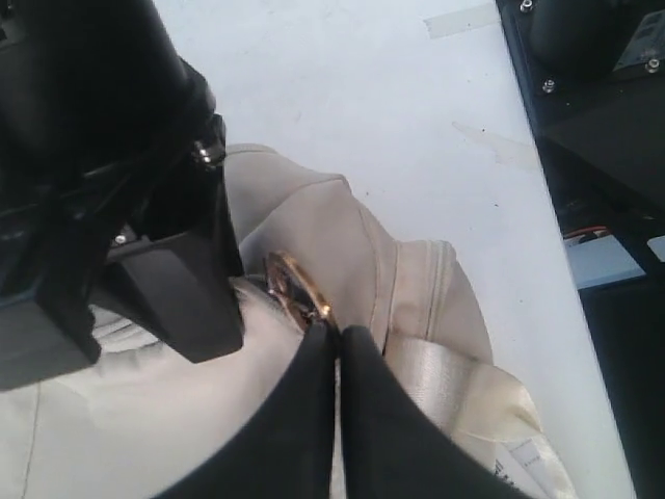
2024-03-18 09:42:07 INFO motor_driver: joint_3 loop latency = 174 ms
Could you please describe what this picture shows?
A black robotic gripper is reaching towards a beige fabric item with a small metallic piece on it, resting on a white surface, with dark equipment at the right.
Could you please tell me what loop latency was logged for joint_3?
The logged loop latency for joint_3 was 174 ms.
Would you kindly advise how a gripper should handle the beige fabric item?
Grip a fold of the fabric gently and lift it slowly so that it doesn't snag or slip.
Not the pixel distance, the real one: how far is the table near x=415, y=125 from the surface at x=596, y=106?
around 13.0 cm
Can you tell how far the point near x=530, y=463 is from the camera?
around 30.9 cm
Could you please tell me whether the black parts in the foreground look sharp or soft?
Rather soft and slightly blurred
